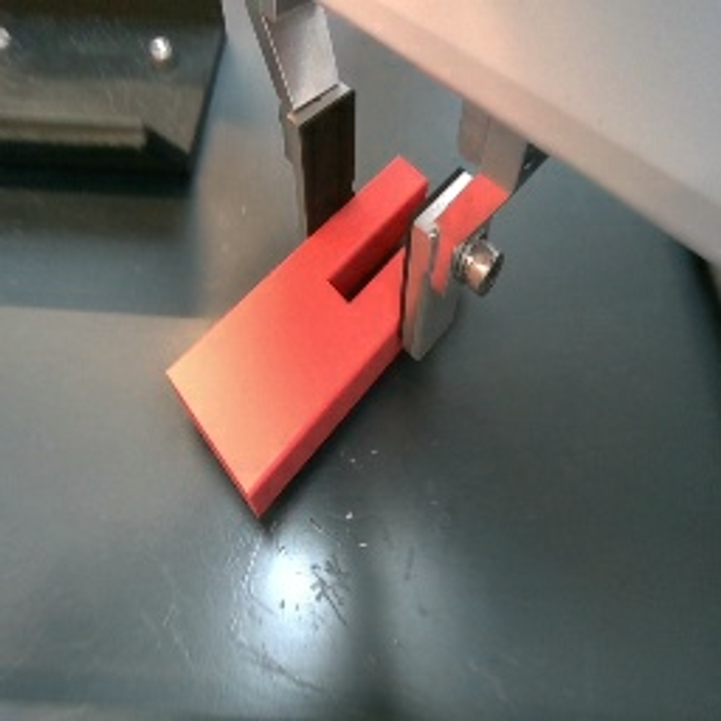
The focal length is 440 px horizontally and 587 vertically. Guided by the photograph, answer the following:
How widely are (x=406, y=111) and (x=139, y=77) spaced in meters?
0.124

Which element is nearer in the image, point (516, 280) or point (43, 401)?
point (43, 401)

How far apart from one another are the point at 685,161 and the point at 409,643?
0.340 feet

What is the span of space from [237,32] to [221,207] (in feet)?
0.307

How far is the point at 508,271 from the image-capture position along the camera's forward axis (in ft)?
0.558

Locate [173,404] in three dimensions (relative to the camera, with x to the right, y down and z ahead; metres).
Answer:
(-0.059, 0.011, 0.146)

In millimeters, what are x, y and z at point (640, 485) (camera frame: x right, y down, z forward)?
(92, 30, 138)

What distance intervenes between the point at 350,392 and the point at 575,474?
7.4 centimetres

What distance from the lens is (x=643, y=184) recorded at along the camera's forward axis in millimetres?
62

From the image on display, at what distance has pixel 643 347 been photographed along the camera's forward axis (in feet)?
0.519

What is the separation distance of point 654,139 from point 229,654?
125 millimetres

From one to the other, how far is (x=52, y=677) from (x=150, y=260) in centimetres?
10.6

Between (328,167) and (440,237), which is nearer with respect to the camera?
(440,237)

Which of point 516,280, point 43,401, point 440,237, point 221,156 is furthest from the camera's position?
point 221,156

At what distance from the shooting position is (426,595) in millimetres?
125

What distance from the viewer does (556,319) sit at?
16.2 cm

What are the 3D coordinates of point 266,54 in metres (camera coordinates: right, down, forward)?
(-0.026, -0.069, 0.131)

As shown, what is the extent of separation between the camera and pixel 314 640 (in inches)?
4.70

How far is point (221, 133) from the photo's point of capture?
19.7 centimetres

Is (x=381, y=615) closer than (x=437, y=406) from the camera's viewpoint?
Yes

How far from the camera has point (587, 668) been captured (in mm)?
118

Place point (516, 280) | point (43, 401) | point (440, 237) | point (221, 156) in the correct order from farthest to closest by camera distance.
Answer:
point (221, 156), point (516, 280), point (43, 401), point (440, 237)

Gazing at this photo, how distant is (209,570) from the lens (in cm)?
12.6
